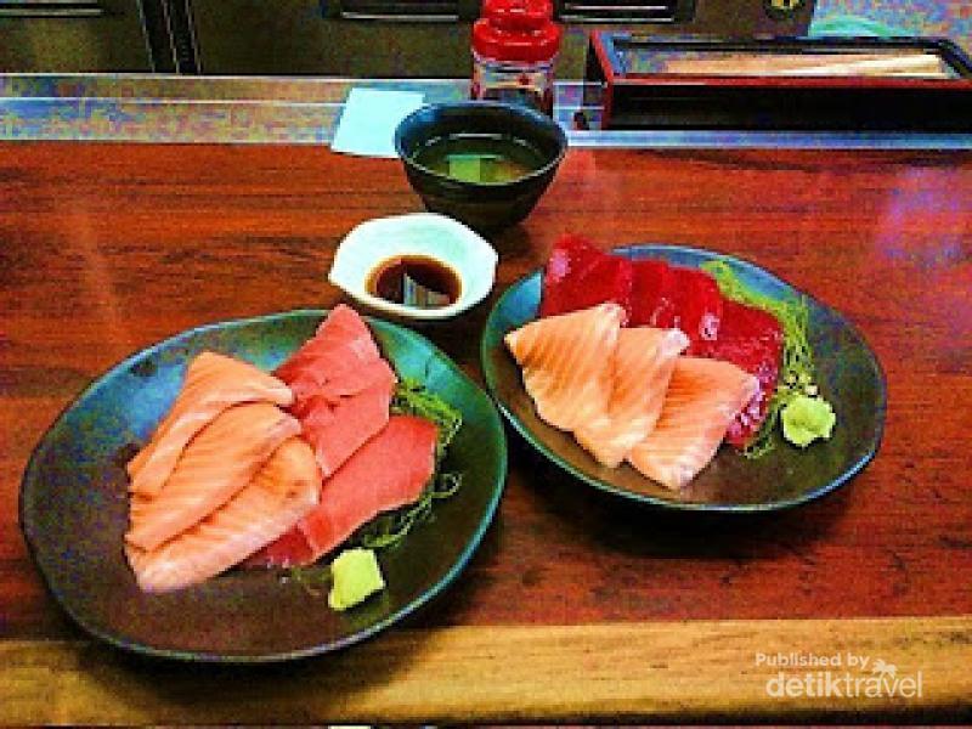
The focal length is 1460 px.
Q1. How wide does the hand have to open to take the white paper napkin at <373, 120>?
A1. In reality, the white paper napkin at <373, 120> is 6.9 cm wide.

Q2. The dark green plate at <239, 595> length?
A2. The overall length of the dark green plate at <239, 595> works out to 21.3 cm.

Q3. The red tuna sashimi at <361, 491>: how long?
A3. The longest visible dimension of the red tuna sashimi at <361, 491> is 10.4 cm.

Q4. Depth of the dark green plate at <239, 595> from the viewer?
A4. The range from the camera to the dark green plate at <239, 595> is 62.7 cm.

